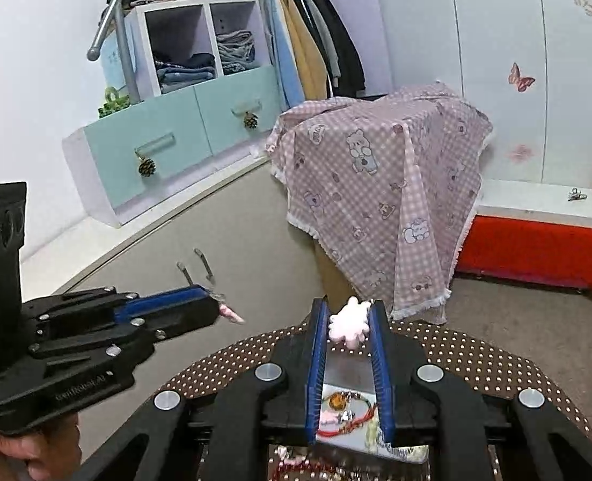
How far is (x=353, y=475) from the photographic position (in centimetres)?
25.4

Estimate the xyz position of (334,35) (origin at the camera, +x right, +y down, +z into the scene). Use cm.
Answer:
(13.7, -88.2, 123.2)

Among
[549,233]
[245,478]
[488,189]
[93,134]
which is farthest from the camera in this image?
[488,189]

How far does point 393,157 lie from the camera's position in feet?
2.849

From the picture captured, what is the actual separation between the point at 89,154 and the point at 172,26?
56.3 centimetres

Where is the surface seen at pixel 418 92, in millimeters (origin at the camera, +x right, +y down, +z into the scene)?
(489, -611, 1201)

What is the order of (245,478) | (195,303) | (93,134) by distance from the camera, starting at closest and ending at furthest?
1. (245,478)
2. (195,303)
3. (93,134)

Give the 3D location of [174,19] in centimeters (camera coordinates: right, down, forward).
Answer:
(-44.4, -73.3, 89.2)

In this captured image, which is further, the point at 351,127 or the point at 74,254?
the point at 351,127

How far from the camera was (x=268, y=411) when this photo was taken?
69 millimetres

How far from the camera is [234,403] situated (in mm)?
67

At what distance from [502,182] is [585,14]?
2.994 feet

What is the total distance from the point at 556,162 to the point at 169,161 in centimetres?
155.4

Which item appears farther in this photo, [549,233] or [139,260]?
[549,233]

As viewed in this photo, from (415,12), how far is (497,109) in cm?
58.4

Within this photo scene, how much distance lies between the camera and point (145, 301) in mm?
181

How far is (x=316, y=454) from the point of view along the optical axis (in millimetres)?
267

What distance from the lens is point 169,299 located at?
0.188 metres

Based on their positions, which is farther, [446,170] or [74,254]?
[446,170]

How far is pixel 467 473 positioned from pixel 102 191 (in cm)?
94.8

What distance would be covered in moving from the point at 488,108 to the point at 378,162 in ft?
2.570

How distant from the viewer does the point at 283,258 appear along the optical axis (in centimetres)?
120.3

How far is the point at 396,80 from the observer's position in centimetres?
140.8
